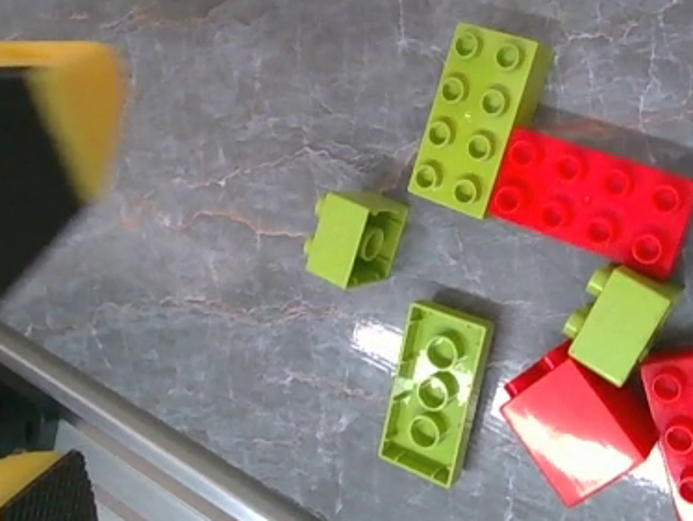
<question>Tell me if the spot at pixel 63,425 is farther away than the lime brick at 441,392. Return a boolean.</question>
<answer>true</answer>
<question>I want the depth gap: how far behind the spot at pixel 39,177 is the spot at pixel 28,2? Report lengths in inches. Answer in a sentence.</question>
<answer>The spot at pixel 28,2 is farther by 9.4 inches.</answer>
<question>Say the depth of the spot at pixel 275,25. Report lengths in inches. Tell me briefly.</question>
<answer>Estimated at 12.4 inches.</answer>
<question>At what distance from the camera does the spot at pixel 606,323 appear? Report lengths in inches. Answer in a sentence.</question>
<answer>I'd estimate 8.5 inches.</answer>
<question>How far off is the spot at pixel 441,282 from whoever took this picture? Report lengths in inches. Tell me briefly.</question>
<answer>Depth: 11.1 inches.</answer>
<question>From where this photo was taken, how far away is the spot at pixel 467,115? Report lengths in inches. Answer in a sentence.</question>
<answer>It's 9.8 inches away.</answer>
<question>Distance between the spot at pixel 63,425 and the lime brick at 441,392 please
Report lengths in inches. Answer in a sentence.</question>
<answer>The distance is about 9.2 inches.</answer>
<question>Give an estimate of the distance between the spot at pixel 275,25 and the spot at pixel 467,115. Report lengths in inches. Answer in a sentence.</question>
<answer>The distance is about 4.4 inches.</answer>
